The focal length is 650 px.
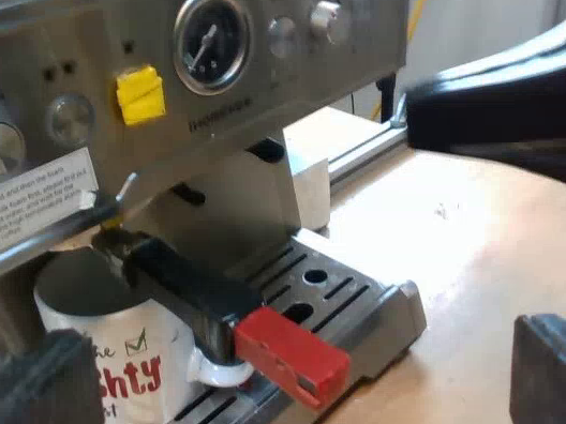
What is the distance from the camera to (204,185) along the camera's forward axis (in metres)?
0.461

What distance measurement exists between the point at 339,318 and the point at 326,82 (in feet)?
0.596

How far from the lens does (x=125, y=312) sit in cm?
34.8

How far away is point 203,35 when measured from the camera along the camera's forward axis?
0.949 feet

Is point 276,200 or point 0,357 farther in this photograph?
point 276,200

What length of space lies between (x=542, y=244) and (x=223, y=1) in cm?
44.6

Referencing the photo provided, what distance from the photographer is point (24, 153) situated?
0.239 m

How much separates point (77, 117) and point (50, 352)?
163mm

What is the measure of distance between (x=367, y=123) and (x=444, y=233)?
0.259 metres

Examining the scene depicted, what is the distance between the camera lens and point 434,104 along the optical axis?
0.230 m

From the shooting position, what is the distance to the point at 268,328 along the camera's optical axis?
0.263m

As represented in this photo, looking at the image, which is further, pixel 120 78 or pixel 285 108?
pixel 285 108

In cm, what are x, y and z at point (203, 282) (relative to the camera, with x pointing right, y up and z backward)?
(-3.5, -3.1, -28.3)

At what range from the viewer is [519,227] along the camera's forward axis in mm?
645

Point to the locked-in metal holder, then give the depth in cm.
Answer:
(193, 291), 27.9 cm

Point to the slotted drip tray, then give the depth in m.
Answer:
(365, 307), 0.471 m

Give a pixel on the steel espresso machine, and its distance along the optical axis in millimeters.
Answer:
(289,72), 336 millimeters

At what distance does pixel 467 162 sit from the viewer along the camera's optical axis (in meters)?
0.763

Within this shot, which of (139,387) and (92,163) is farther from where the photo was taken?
(139,387)

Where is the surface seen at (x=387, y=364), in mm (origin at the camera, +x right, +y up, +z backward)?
(79, -115, -486)
